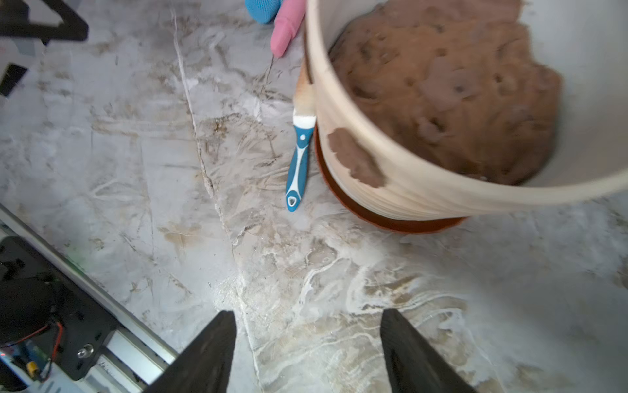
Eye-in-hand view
The TCP must translate sideways to align with the brown soil mound @ [441, 84], by 4.0 inches to the right.
From the fingertips, the distance to the scrub brush @ [299, 163] comes to 7.9 inches.
The gripper, to aim squarely at the brown soil mound @ [441, 84], must move in the image up.
Depth-wise, along the approach, the brown soil mound @ [441, 84] lies in front of the fingers by 4.9 inches.
